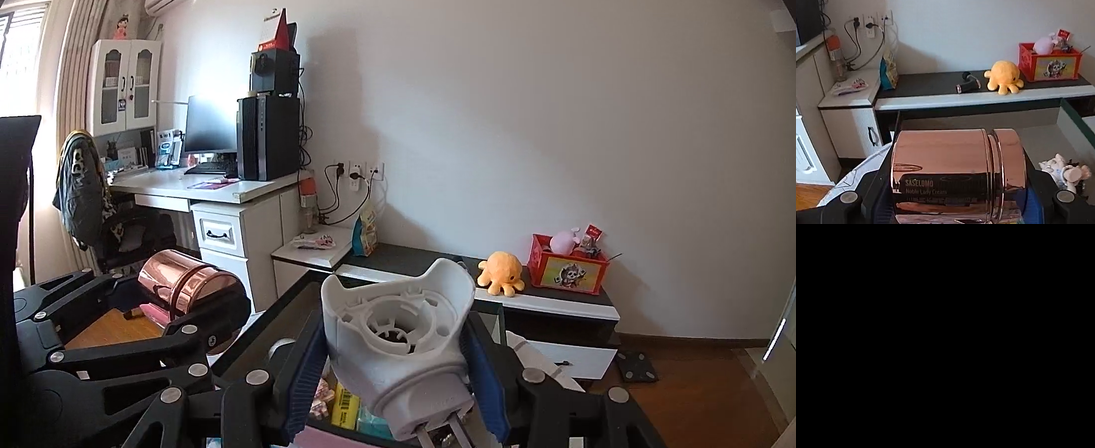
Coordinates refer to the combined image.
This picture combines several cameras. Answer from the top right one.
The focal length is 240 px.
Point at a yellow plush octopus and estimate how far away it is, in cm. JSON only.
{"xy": [1003, 74], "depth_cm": 114.9}
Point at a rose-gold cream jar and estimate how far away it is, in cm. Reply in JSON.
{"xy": [958, 175], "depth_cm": 8.7}
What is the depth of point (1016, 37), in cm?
135.8
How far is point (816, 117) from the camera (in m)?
1.016
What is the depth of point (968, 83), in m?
1.171
